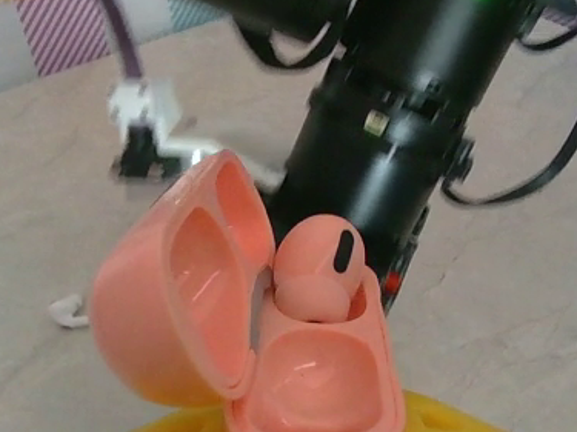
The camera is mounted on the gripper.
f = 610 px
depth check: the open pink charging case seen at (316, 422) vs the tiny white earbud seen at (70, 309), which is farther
The tiny white earbud.

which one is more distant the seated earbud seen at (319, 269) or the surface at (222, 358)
The seated earbud seen at (319, 269).

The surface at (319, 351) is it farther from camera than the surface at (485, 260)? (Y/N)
N.

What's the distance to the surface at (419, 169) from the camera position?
About 21.0 cm.

